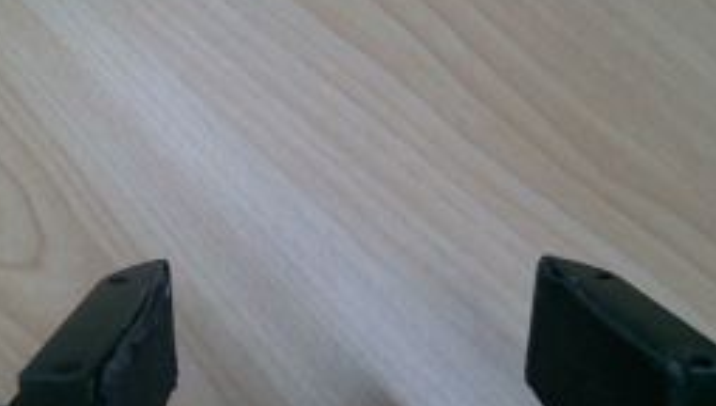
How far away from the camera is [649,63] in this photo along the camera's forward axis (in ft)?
0.659

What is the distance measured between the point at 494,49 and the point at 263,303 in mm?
105

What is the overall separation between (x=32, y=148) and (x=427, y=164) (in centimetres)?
9.5

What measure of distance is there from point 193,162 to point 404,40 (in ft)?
0.237

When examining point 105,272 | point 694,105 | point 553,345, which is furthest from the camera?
point 694,105

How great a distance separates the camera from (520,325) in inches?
5.71

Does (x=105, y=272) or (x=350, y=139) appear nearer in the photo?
(x=105, y=272)

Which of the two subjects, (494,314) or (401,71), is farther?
(401,71)

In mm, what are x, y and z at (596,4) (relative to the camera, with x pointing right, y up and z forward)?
(75, 63, 208)

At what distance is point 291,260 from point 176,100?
0.164 ft

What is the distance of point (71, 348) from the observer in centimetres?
6.6

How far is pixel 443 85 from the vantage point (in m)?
0.174

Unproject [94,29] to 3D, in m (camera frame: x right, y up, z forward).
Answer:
(-0.067, 0.044, 0.153)

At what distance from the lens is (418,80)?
0.173 metres

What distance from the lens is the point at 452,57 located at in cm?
18.0

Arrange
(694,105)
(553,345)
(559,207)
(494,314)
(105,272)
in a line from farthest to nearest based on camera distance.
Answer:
(694,105) > (559,207) > (494,314) > (105,272) > (553,345)

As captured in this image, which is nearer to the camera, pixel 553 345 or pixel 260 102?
pixel 553 345

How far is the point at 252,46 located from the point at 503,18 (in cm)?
7.8

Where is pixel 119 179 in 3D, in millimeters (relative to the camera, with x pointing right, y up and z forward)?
(-54, 5, 135)

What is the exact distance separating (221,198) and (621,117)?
0.119m

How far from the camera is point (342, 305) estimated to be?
135mm

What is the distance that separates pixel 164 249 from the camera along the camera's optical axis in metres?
0.130

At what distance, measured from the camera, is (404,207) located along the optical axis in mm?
152
